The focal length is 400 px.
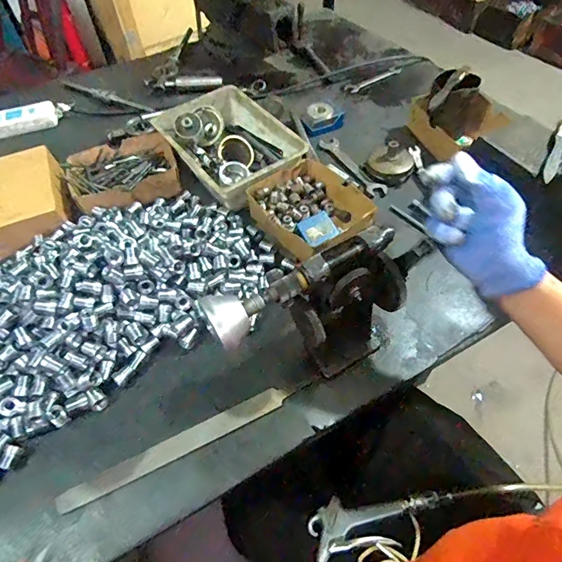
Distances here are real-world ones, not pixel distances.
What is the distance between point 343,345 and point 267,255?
0.173 m

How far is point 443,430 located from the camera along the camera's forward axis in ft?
1.819

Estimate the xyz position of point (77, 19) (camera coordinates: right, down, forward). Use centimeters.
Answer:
(-102.0, -130.9, 201.4)

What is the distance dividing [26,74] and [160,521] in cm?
157.8

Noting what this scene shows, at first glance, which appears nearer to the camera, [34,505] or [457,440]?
[34,505]

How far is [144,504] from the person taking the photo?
1.386 feet

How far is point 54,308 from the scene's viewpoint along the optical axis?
0.476 meters

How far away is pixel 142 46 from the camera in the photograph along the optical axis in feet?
6.334

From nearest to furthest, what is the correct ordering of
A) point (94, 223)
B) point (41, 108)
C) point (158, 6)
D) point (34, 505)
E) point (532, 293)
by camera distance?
point (532, 293)
point (34, 505)
point (94, 223)
point (41, 108)
point (158, 6)

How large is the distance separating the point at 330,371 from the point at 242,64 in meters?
0.821

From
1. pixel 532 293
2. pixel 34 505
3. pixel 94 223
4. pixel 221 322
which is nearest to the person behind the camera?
pixel 221 322

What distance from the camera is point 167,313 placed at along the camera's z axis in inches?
20.43

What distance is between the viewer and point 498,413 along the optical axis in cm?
106.4

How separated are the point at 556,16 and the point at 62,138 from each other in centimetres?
259.7

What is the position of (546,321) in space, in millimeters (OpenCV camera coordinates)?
(247, 37, 375)

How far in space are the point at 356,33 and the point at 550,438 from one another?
1135 mm

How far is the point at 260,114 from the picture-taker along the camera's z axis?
0.714 meters

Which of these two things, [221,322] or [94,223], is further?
[94,223]

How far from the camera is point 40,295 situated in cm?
48.5

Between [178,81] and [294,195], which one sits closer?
[294,195]

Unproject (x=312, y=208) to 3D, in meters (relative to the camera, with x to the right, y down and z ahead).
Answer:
(0.050, -0.116, 0.640)

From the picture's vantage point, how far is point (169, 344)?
510mm

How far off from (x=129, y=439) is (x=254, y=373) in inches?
6.20
